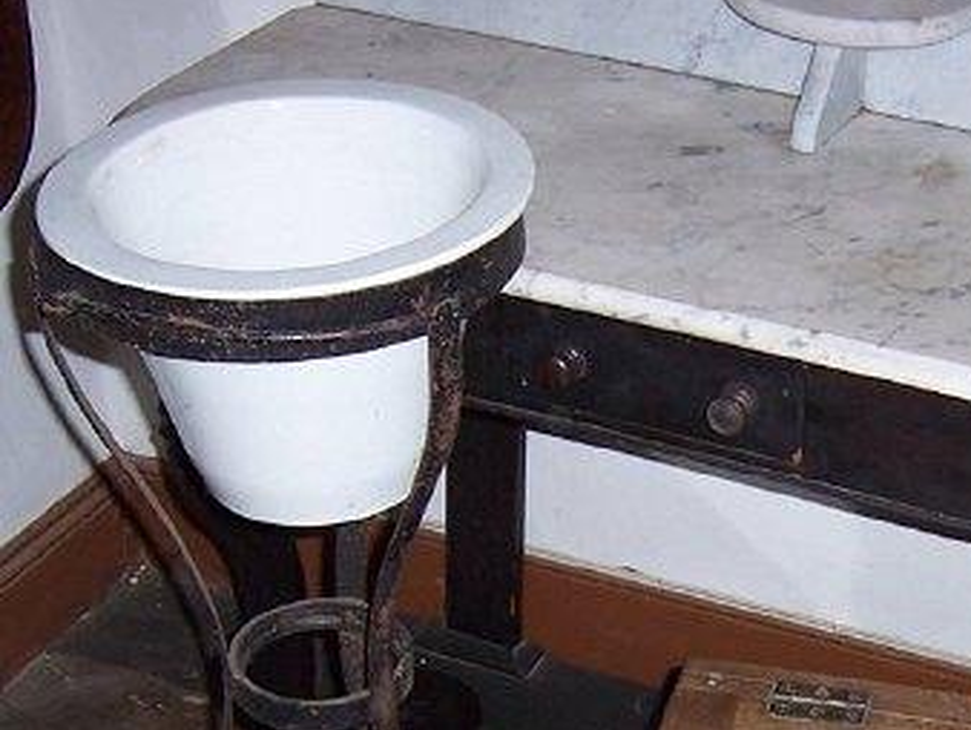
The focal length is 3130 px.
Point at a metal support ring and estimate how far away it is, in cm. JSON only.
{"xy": [311, 625], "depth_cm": 232.5}
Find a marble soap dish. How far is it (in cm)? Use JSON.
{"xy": [840, 27], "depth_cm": 233.2}
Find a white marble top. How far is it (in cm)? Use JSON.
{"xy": [949, 251], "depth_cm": 226.5}
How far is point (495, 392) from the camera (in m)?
2.293
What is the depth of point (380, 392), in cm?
201.6
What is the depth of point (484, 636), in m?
2.905
